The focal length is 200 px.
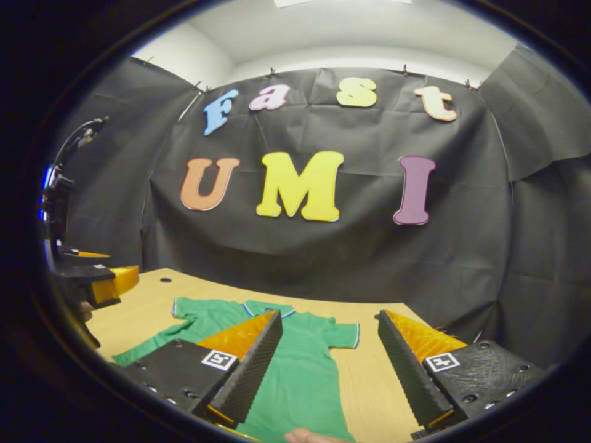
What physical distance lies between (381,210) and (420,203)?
6.10 inches

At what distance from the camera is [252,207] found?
82.5cm

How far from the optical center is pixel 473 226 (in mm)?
530

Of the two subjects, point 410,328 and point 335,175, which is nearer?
point 410,328

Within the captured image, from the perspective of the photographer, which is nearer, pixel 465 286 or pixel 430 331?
pixel 430 331

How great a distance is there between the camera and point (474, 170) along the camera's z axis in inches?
21.09

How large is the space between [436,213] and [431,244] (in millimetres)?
141

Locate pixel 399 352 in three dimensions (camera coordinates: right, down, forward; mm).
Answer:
(56, 89, 79)

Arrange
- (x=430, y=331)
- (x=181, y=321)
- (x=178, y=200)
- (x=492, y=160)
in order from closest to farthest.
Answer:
(x=430, y=331)
(x=181, y=321)
(x=492, y=160)
(x=178, y=200)

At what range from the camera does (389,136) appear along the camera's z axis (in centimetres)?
68.3

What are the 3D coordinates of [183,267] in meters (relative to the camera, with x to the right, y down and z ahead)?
(-0.606, 0.263, 0.888)

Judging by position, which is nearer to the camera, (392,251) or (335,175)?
(392,251)

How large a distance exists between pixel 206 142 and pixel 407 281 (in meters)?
1.27

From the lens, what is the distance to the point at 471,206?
1.771 feet

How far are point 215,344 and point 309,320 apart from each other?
526 millimetres

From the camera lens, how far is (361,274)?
71.2 centimetres

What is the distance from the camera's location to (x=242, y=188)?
852 millimetres

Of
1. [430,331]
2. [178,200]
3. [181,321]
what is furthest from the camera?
[178,200]

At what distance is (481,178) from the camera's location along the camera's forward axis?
523 millimetres

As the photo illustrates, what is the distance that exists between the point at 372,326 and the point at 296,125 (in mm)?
959

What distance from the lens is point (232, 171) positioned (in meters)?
0.88

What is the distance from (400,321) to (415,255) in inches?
25.92

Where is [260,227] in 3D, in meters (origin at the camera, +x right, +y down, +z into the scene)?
(-0.147, 0.029, 0.804)
